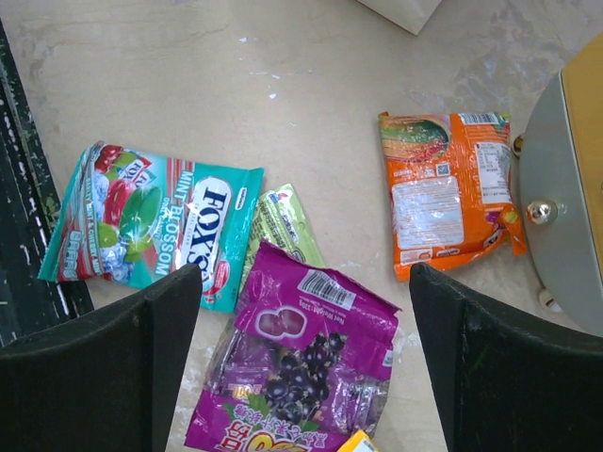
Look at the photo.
Query: Along the line the hand is pointing, how far ahead of the fingertips does the small light-green packet seen at (281,223) lie?
Result: 14.2 cm
Query: how far the purple packet seen at (296,380) from gripper fingers
Result: 15.4 cm
Query: Lateral shift needed to align the end effector with the small light-green packet seen at (281,223)?
Result: left: 2.4 cm
